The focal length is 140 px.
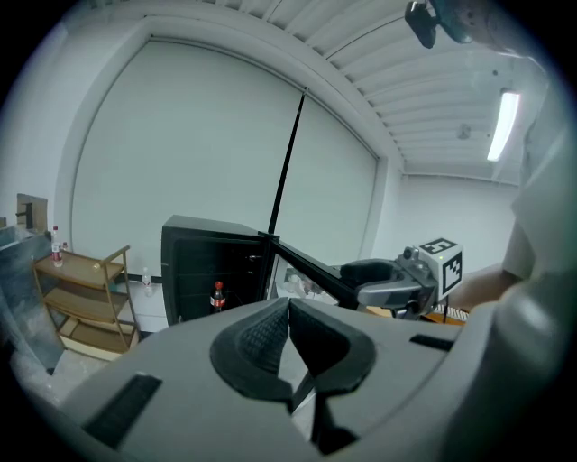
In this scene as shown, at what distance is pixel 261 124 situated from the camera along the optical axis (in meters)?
1.023

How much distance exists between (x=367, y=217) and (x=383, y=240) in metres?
0.640

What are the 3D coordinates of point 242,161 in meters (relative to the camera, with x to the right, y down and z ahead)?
(-0.379, -0.576, 1.024)

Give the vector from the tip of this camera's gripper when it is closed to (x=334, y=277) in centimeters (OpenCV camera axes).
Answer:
(7.1, 2.7, 11.0)

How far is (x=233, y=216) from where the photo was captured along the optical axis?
1.084m

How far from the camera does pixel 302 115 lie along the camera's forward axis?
3.903 ft

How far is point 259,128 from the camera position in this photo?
102.6 cm

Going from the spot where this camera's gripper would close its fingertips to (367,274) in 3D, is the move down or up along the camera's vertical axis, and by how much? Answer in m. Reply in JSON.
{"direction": "down", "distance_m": 0.027}

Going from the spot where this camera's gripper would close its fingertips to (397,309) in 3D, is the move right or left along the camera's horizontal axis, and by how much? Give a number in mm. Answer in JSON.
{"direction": "right", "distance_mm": 177}

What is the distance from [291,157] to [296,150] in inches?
4.00

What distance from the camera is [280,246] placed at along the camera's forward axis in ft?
1.490

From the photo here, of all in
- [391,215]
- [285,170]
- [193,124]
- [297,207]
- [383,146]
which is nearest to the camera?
[193,124]

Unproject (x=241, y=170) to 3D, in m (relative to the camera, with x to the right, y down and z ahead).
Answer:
(-0.385, -0.500, 1.036)

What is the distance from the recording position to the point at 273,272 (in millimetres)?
541

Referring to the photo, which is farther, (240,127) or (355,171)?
(355,171)

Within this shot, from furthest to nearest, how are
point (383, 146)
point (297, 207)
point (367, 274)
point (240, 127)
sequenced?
1. point (383, 146)
2. point (297, 207)
3. point (240, 127)
4. point (367, 274)

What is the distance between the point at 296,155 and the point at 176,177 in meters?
1.065

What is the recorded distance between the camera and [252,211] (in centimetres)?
116.8

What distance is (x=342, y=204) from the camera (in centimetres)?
174.8

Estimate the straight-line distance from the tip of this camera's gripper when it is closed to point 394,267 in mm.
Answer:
201

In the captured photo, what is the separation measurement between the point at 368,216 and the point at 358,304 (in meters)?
2.466

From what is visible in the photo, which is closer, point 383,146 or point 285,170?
point 285,170

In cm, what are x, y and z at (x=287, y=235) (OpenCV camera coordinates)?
(-0.8, 4.4, 136.1)

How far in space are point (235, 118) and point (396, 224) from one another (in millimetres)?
3436

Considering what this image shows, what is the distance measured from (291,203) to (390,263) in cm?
116.7

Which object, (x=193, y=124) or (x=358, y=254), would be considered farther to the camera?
(x=358, y=254)

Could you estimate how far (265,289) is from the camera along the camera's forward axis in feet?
1.794
